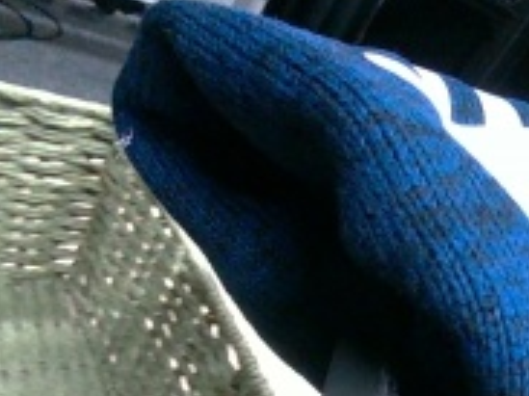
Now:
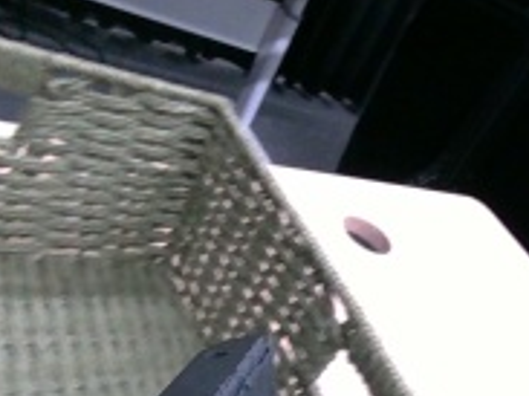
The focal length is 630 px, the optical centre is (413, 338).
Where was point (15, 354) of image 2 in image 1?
out of view
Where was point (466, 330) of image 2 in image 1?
hidden
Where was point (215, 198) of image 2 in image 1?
[117, 219]
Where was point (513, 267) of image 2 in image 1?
hidden
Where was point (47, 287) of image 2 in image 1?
out of view
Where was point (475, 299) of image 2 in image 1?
hidden
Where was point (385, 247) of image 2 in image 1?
hidden
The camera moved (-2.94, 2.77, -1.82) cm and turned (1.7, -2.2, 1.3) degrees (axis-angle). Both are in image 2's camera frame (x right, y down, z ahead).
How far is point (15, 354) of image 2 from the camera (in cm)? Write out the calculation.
Match in image 1: out of view, so can't triangulate
Depth by eye ≈ 28.9 cm
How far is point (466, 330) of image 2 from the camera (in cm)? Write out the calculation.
Match in image 1: hidden, so can't triangulate
Depth by eye ≈ 54.2 cm
